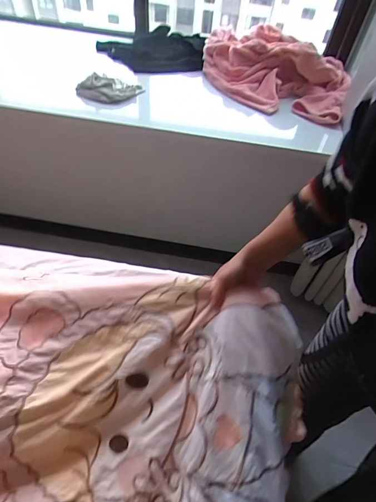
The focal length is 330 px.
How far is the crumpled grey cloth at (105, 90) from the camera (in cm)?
101.4
